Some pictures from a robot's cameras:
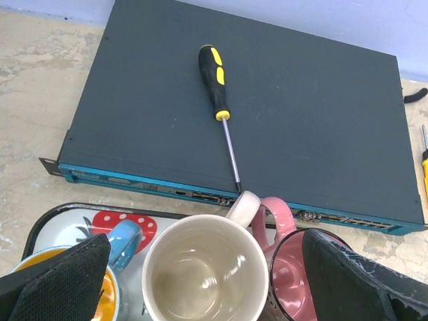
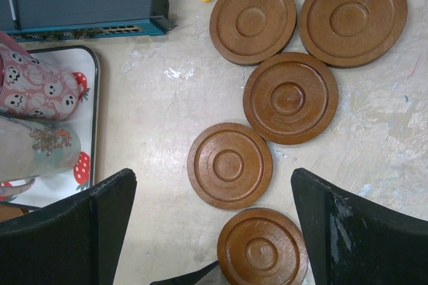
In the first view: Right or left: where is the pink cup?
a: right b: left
a
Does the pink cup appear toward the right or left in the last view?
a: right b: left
b
